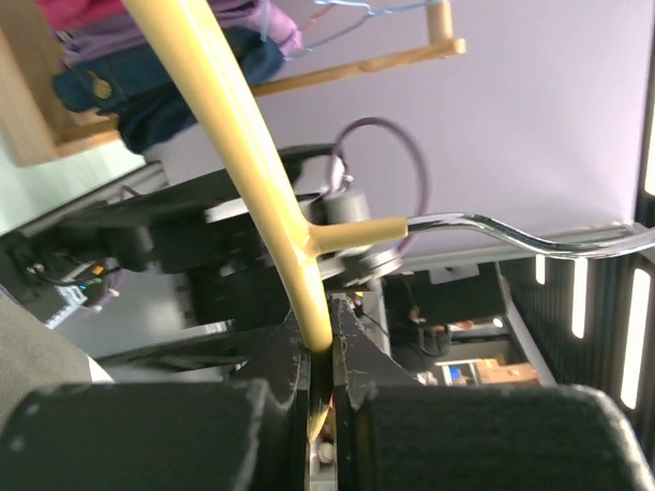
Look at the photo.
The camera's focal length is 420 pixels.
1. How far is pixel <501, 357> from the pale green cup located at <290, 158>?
I don't see any pale green cup in this image.
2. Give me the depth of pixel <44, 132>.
roughly 0.526 m
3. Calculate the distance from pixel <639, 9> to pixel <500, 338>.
roughly 4.578 m
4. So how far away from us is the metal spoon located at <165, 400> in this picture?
This photo doesn't show any metal spoon.
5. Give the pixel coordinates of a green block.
I can't tell, because I don't see any green block.
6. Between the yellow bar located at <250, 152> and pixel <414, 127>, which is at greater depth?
pixel <414, 127>
